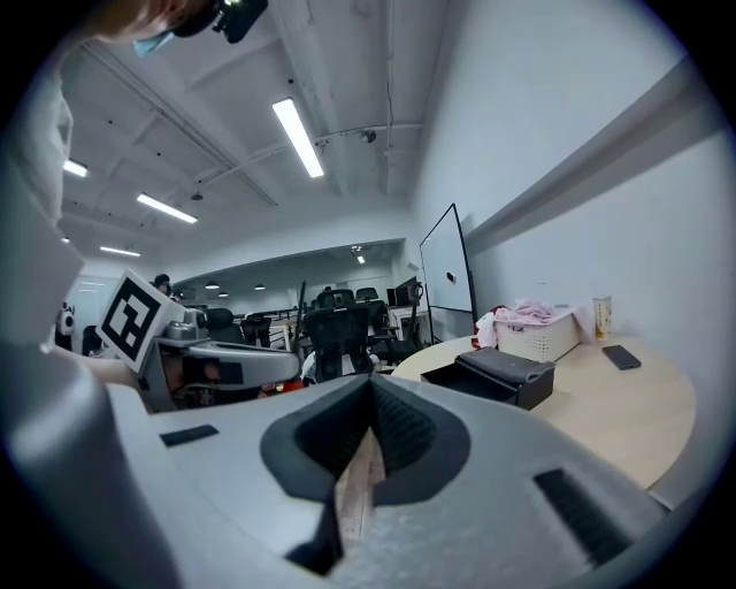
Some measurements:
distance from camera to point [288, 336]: 3.2m
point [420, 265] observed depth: 3.1m
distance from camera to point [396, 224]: 3.2m
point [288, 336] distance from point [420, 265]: 2.9m
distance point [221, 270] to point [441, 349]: 4.7m
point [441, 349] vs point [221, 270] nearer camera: Point [441, 349]
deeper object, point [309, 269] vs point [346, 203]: Point [309, 269]
